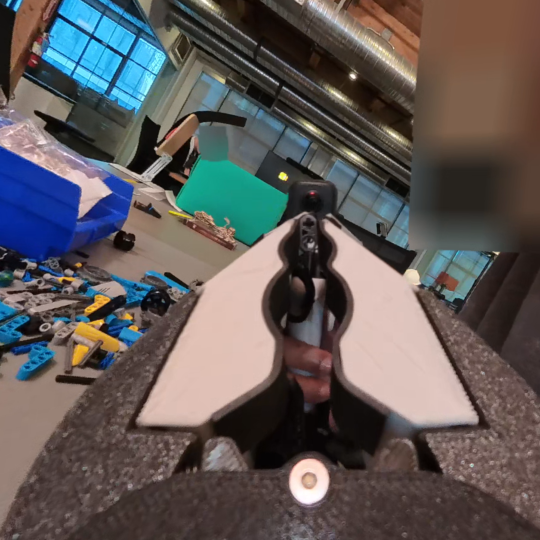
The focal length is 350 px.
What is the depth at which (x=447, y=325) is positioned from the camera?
7.9 cm

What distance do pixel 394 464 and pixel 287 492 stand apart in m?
0.02

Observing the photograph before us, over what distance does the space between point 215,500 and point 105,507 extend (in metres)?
0.02

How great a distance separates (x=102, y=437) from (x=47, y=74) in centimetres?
656.8

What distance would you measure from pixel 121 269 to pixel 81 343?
22.6 centimetres

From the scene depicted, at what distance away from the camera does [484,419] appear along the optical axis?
60 millimetres

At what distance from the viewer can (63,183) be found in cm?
39.7

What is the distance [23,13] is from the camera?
11.705ft

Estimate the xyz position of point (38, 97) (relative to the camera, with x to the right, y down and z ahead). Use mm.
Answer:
(-2680, -2065, 4480)

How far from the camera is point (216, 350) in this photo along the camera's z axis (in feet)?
0.26

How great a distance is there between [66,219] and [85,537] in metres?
0.42

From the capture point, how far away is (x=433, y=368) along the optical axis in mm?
70

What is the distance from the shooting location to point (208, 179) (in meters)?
1.39

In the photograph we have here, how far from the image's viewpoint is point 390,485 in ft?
0.16

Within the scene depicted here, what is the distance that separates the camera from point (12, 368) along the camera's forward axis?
0.27 meters

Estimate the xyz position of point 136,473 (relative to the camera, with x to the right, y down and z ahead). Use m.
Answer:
(-0.020, 0.033, 0.061)

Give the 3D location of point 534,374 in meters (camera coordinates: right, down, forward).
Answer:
(0.174, 0.068, 0.206)
